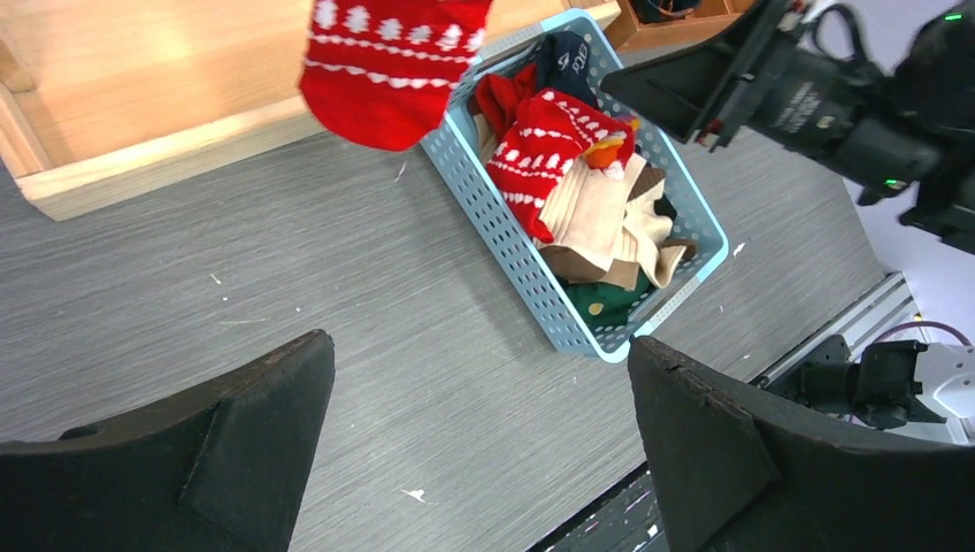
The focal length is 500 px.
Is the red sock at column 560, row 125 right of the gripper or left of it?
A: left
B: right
B
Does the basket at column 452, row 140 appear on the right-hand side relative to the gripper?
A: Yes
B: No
B
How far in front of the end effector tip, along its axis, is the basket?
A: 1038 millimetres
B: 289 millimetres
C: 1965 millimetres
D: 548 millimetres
B
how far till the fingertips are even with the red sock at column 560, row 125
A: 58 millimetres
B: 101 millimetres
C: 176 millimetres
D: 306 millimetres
D
